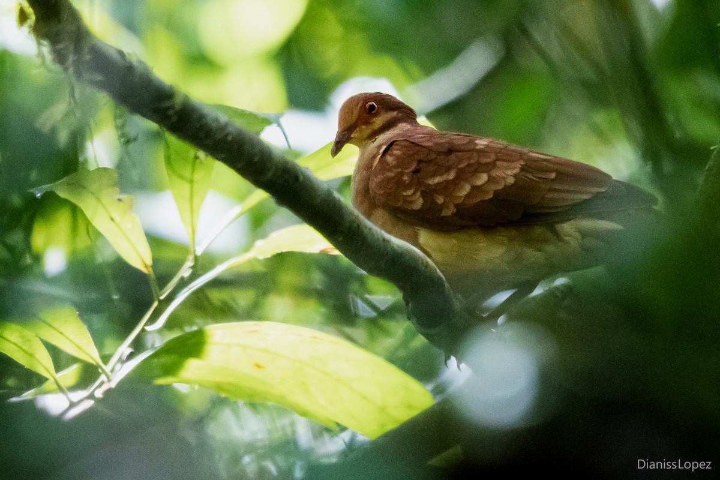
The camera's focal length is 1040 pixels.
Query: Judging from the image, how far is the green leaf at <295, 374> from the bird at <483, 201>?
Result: Taking depth into account, the green leaf at <295, 374> and the bird at <483, 201> are 21.4 centimetres apart.
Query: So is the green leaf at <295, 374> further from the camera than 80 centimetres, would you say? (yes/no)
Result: no
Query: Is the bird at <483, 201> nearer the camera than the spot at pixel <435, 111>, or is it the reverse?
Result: Of the spot at pixel <435, 111> and the bird at <483, 201>, the one nearer the lens is the bird at <483, 201>.
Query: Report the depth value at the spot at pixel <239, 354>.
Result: The camera is separated from the spot at pixel <239, 354> by 54.1 centimetres.
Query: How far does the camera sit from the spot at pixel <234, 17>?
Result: Measured from the camera, the spot at pixel <234, 17> is 82.6 centimetres away.
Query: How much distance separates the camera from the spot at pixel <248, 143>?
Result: The image puts the spot at pixel <248, 143> at a depth of 47.1 centimetres.
